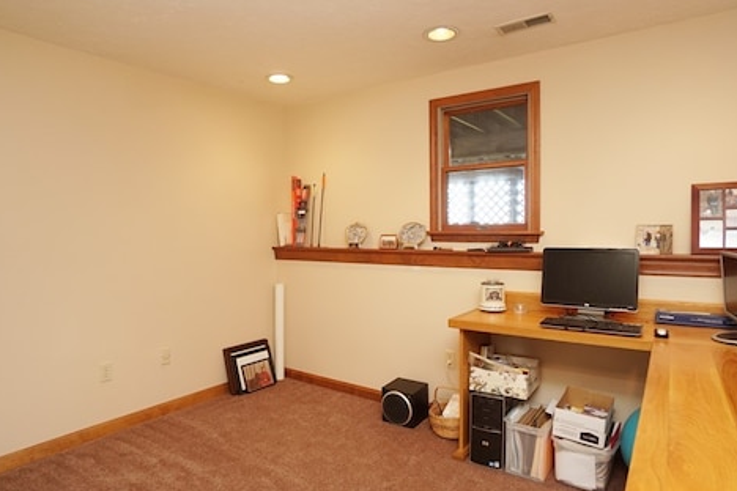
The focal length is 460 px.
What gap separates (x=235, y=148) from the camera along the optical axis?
369 centimetres

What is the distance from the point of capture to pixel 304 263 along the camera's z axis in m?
3.90

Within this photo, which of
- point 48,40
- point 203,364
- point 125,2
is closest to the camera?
point 125,2

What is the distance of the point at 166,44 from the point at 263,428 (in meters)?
2.42

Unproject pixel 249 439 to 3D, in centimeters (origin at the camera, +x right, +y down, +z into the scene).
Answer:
(-73, 120, 276)

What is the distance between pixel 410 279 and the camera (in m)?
3.33

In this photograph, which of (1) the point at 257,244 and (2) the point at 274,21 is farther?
(1) the point at 257,244

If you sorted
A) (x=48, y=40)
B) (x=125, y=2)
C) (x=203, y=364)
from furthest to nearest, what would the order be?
(x=203, y=364), (x=48, y=40), (x=125, y=2)

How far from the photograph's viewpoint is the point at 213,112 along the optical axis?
138 inches

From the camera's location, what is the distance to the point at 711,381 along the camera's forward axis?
1.42 meters

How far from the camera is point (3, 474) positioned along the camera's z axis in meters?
2.34

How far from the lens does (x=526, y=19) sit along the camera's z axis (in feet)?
8.02

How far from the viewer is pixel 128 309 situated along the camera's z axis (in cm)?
299

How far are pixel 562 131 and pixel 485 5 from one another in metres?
0.92

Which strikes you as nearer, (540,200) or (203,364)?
(540,200)

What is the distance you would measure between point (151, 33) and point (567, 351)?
2968 millimetres

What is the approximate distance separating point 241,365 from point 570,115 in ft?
9.60

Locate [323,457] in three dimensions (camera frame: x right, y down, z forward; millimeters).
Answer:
(-257, 1200, 2551)

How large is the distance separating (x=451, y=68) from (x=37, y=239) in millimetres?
2750

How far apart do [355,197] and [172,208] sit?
53.6 inches

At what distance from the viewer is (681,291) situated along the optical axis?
247cm

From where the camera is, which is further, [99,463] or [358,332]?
[358,332]

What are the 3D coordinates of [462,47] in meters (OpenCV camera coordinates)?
(0.56, -1.18, 2.80)
